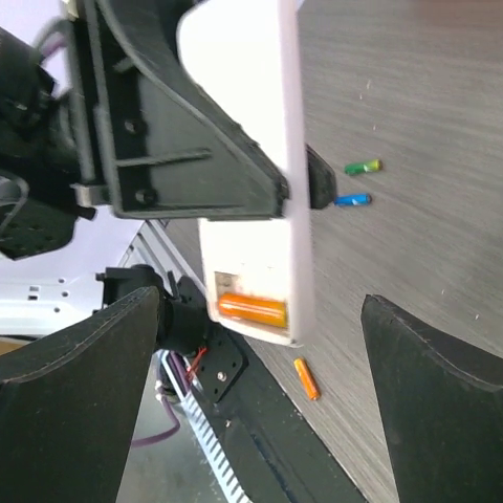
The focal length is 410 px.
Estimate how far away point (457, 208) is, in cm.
35.6
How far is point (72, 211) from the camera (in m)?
0.28
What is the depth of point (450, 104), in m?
0.40
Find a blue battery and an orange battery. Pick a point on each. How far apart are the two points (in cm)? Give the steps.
Blue battery: pixel (354, 199), depth ≈ 42.6 cm
Orange battery: pixel (308, 381), depth ≈ 39.6 cm
Difference in the image plane ≈ 18.7 cm
Depth difference = 42.6 − 39.6 = 3.0 cm
Distance = √(difference in the image plane² + depth difference²) = √(18.7² + 3.0²) = 18.9 cm
